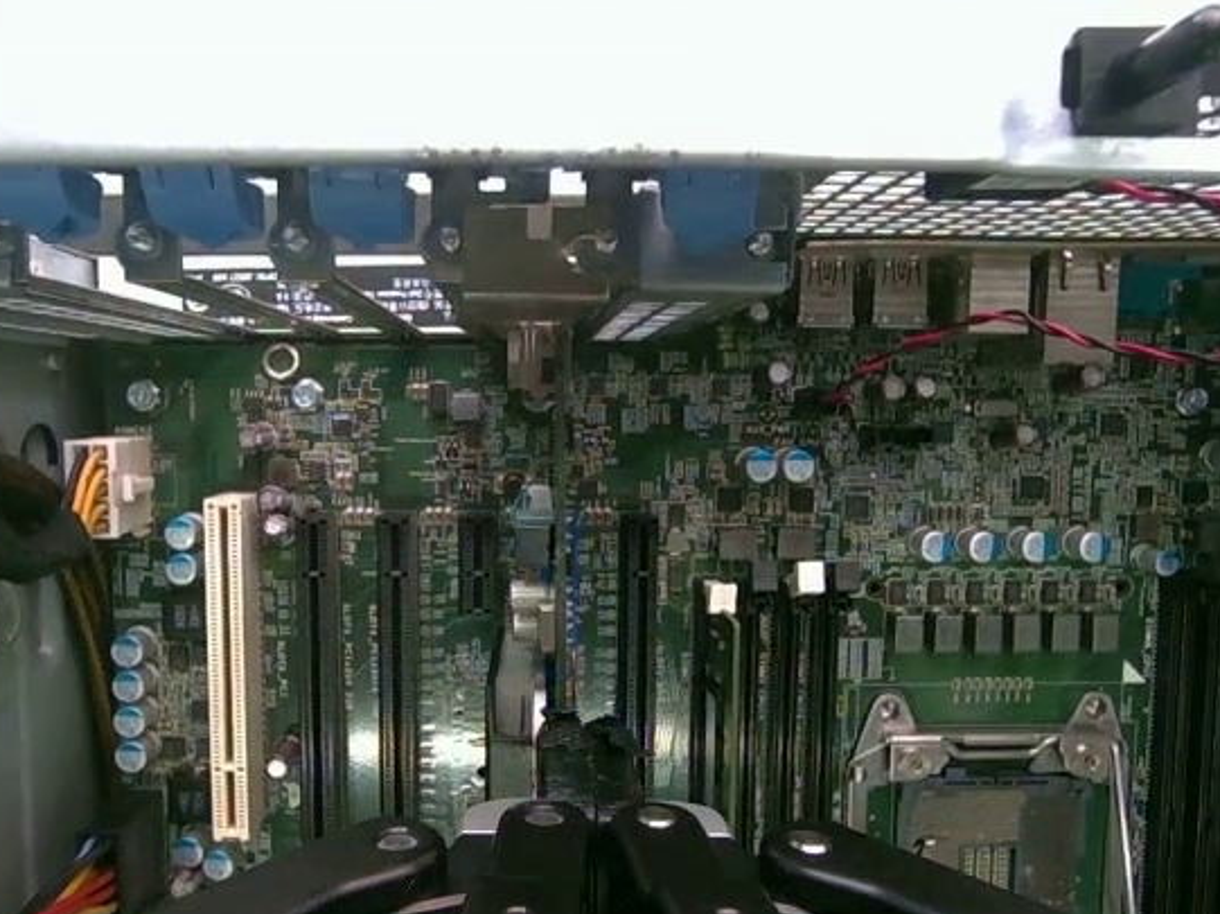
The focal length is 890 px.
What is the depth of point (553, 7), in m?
0.074
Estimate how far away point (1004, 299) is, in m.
0.200
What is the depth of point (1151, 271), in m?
0.221
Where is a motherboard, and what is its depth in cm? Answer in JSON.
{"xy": [867, 605], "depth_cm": 23.2}
